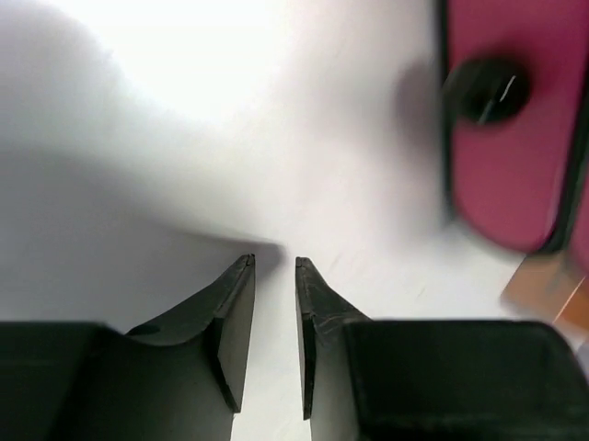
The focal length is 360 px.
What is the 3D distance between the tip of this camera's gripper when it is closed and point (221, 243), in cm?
2.4

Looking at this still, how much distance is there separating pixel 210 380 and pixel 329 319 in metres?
0.03

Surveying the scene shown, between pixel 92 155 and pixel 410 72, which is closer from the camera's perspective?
pixel 92 155

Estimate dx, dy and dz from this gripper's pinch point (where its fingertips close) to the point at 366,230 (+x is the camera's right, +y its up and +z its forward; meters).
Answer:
(0.045, 0.014, 0.033)

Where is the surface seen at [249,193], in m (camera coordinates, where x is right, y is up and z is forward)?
(-0.014, 0.012, 0.139)

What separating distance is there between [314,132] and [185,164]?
0.172 feet

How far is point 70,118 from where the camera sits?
0.10 meters

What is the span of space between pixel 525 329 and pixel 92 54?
11.3 cm

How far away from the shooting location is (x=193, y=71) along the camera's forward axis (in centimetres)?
11.2

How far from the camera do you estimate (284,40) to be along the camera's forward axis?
0.403 ft

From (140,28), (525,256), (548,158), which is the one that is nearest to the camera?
(140,28)

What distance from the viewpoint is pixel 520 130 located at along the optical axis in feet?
0.48

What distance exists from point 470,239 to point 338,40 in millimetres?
170

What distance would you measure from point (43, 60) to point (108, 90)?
0.052 feet

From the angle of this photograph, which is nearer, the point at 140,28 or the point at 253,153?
the point at 140,28

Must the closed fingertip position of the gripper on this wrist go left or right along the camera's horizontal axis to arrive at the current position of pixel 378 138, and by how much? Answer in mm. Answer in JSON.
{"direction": "right", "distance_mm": 46}

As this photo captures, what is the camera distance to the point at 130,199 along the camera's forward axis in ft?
0.38

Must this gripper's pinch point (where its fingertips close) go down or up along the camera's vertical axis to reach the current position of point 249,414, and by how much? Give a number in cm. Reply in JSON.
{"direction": "down", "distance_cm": 8.5}

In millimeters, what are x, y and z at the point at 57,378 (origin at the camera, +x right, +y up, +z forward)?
(-21, -14, 33)

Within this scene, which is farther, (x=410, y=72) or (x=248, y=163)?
(x=410, y=72)

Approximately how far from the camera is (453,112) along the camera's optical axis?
14.4 centimetres

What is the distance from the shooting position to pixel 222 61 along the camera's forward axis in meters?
0.12

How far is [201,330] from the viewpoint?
0.240 ft

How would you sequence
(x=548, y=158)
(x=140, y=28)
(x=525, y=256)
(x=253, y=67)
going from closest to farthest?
1. (x=140, y=28)
2. (x=253, y=67)
3. (x=548, y=158)
4. (x=525, y=256)

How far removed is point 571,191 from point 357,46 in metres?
0.10

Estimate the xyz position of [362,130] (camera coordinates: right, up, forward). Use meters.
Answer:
(0.032, 0.040, 0.156)

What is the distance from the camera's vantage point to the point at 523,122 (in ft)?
0.47
